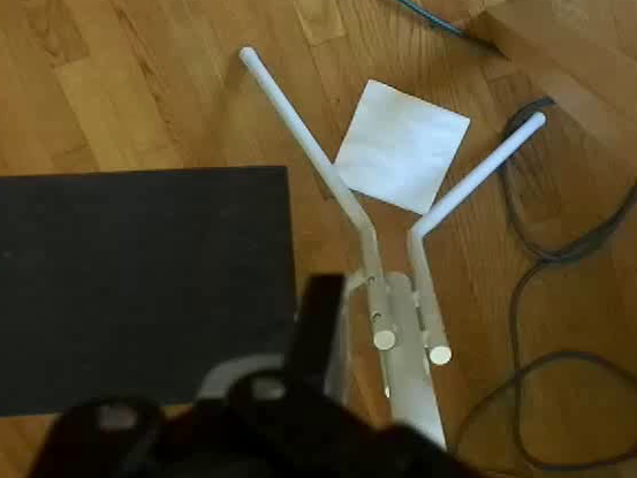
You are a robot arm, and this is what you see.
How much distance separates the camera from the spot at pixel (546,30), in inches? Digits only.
38

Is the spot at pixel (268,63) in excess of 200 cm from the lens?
No

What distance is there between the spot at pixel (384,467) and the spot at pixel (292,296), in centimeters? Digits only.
126

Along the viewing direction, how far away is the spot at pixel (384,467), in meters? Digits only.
0.09

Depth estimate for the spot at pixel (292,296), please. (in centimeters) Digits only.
135

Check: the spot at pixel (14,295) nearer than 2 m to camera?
Yes

